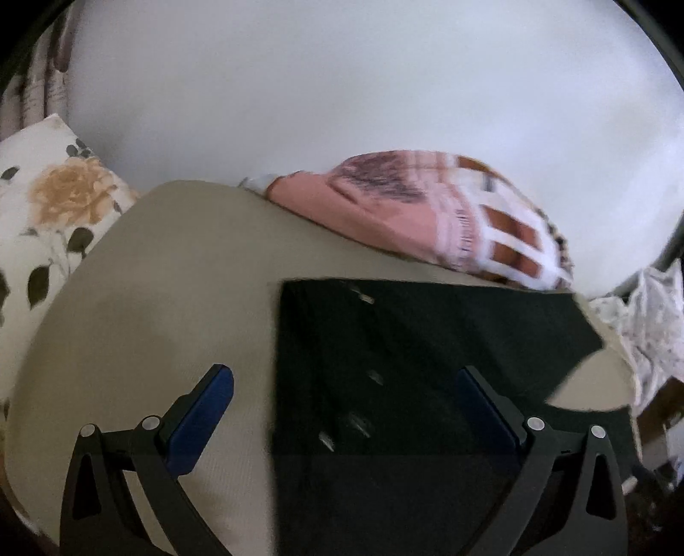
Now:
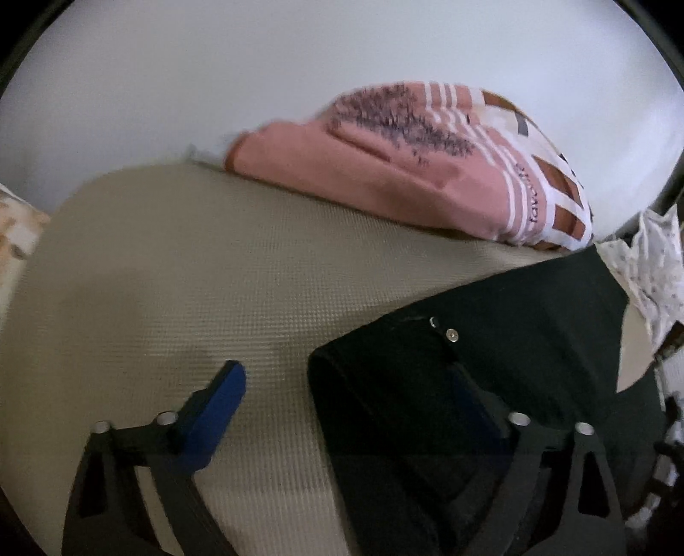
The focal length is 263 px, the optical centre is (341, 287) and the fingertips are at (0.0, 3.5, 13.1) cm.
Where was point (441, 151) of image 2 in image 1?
[398, 199]
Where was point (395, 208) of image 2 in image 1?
[358, 233]
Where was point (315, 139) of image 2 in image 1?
[319, 186]
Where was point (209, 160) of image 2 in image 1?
[255, 189]
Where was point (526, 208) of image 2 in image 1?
[455, 239]
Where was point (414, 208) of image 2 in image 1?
[369, 235]
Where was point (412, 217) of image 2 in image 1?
[371, 241]
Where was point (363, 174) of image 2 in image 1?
[341, 211]
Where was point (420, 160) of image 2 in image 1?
[376, 204]
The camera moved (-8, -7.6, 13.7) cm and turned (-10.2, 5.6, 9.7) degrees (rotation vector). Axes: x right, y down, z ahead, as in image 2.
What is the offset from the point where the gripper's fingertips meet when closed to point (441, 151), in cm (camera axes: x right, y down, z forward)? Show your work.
Match in image 1: (398, 199)
Lens distortion: too large to triangulate
Depth by eye ≈ 21.3 cm
Right of the camera ≈ 9.5 cm
Down from the camera ≈ -13.0 cm
From the fingertips = (right, down, depth) − fingertips = (9.5, -13.0, 21.3) − (0.0, 3.5, 13.1) = (9.5, -16.5, 8.2) cm
Is that point where the fingertips would close? no
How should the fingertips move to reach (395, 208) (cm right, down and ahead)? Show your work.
Match in image 1: (358, 233)
Lens distortion: small
Without the rotation = (358, 233) rotated by (10.2, -5.6, -9.7) degrees = (319, 182)
Disparity in x = 319 − 395 = -76 px
Pixels from centre = 319 − 341 = -22 px
Depth = (focal length × move right − pixels from centre × move ahead) ÷ disparity = (263 × (-8) − (-22) × 13.7) ÷ (-76) = (-2104 − (-301.4)) ÷ (-76) = -1802.6 ÷ (-76) = 23.7 cm
Right of the camera ≈ 5.1 cm
Down from the camera ≈ -7.5 cm
From the fingertips = (right, down, depth) − fingertips = (5.1, -7.5, 23.7) − (0.0, 3.5, 13.1) = (5.1, -11.0, 10.6) cm
Is that point where the fingertips would close? no
